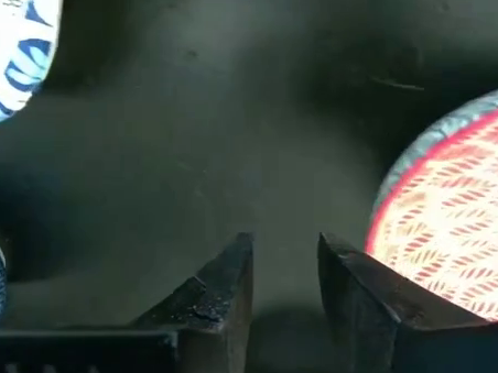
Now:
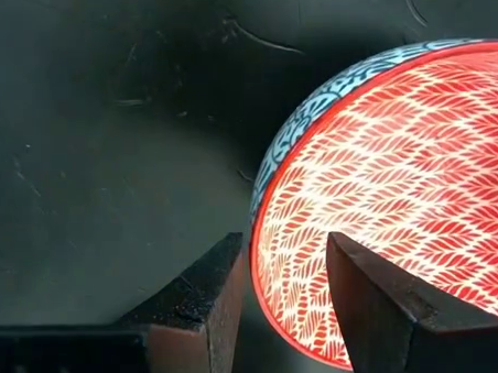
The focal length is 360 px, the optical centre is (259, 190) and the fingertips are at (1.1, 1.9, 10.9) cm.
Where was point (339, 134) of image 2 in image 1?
[466, 162]
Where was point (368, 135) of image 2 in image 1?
out of view
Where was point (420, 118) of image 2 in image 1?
out of view
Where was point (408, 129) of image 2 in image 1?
out of view
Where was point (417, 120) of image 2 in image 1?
out of view
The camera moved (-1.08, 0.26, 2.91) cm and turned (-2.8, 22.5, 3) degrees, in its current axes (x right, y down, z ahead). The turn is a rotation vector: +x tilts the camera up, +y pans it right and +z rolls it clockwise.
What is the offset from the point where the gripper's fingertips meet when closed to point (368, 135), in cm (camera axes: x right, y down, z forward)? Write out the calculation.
Match in image 1: out of view, so can't triangulate
Depth ≈ 13.3 cm
Right of the camera = (x - centre x) * depth / focal length = (368 - 259) * 13.3 / 360 = 4.0 cm
Down from the camera = (y - centre y) * depth / focal length = (135 - 190) * 13.3 / 360 = -2.0 cm
Offset = (right, down, depth) - fingertips = (4.0, -2.0, 13.3) - (1.1, 1.9, 10.9) = (2.9, -3.9, 2.4) cm
Between the fingers? no
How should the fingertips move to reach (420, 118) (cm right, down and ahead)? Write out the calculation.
Match in image 1: out of view, so can't triangulate
Depth ≈ 13.0 cm
Right of the camera = (x - centre x) * depth / focal length = (420 - 259) * 13.0 / 360 = 5.8 cm
Down from the camera = (y - centre y) * depth / focal length = (118 - 190) * 13.0 / 360 = -2.6 cm
Offset = (right, down, depth) - fingertips = (5.8, -2.6, 13.0) - (1.1, 1.9, 10.9) = (4.7, -4.5, 2.1) cm
Between the fingers? no
